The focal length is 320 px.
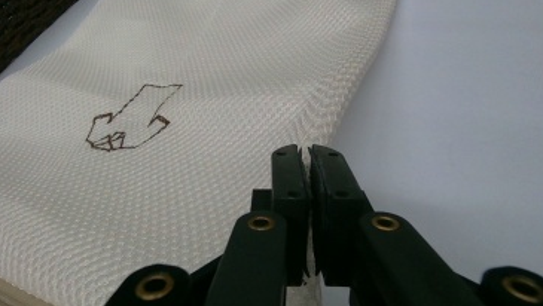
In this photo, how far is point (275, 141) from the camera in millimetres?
172

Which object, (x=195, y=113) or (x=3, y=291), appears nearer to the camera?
(x=3, y=291)

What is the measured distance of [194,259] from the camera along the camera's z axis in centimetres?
13.4

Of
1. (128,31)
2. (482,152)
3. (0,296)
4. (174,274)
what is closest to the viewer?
(174,274)

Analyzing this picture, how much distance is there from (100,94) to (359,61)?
0.594 ft

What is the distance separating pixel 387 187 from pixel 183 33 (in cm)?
19.9

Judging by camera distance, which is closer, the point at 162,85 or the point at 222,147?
the point at 222,147

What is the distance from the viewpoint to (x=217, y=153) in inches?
7.05

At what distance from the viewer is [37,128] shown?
22.3 centimetres

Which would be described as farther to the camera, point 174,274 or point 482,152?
point 482,152

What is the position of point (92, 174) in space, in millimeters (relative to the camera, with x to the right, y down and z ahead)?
(-105, 13, 191)

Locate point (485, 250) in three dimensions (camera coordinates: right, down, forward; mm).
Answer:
(95, 43, 140)

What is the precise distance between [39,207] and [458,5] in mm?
301

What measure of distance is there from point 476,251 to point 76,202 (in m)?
0.201

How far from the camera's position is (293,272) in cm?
8.3

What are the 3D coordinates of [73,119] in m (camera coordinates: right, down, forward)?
(-0.137, -0.023, 0.225)

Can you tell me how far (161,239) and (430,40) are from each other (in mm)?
209

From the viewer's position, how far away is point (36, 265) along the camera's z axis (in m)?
0.135

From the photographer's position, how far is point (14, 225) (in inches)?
6.38

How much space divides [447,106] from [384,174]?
0.059m

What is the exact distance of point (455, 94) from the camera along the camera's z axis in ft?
0.623

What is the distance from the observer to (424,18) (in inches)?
9.15

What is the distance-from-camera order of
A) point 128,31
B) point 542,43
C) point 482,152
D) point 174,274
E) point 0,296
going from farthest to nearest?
point 128,31
point 542,43
point 482,152
point 0,296
point 174,274
